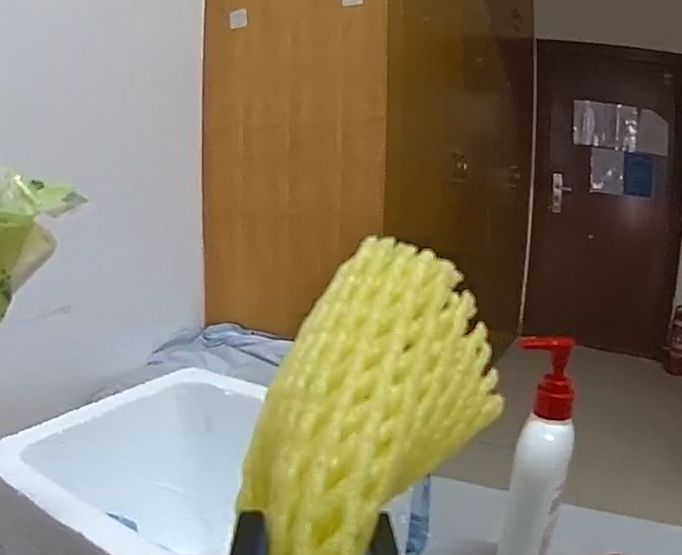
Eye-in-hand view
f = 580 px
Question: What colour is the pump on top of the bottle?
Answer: The pump is red.

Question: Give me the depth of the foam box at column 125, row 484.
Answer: 0.32 m

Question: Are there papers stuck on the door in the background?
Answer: Yes, several papers are stuck on the door.

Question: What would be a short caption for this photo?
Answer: Gripper holding a foam fruit net

